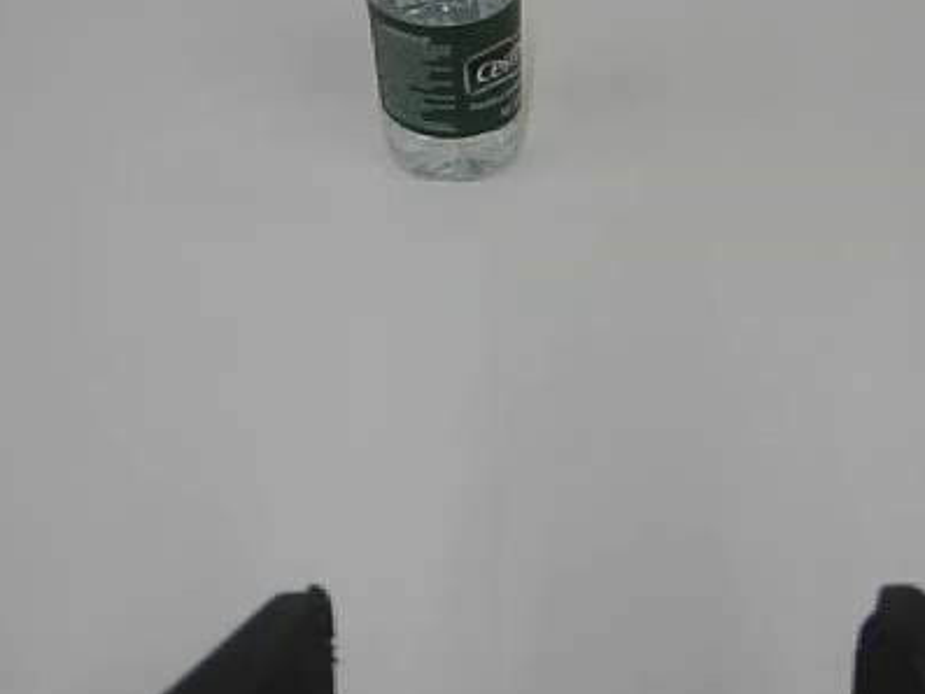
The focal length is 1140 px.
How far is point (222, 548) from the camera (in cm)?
38.0
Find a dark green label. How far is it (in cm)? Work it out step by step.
Pixel: (448, 78)
Opposite edges: (379, 70), (521, 68)
Span in the image = sqrt((521 - 379)**2 + (70 - 68)**2) = 142 px
Physical span ~ 5.6 cm
Depth = focal length * physical span / span in the image = 1140 * 5.6 / 142 = 45.0 cm
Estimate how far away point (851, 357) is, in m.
0.44
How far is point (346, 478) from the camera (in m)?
0.40
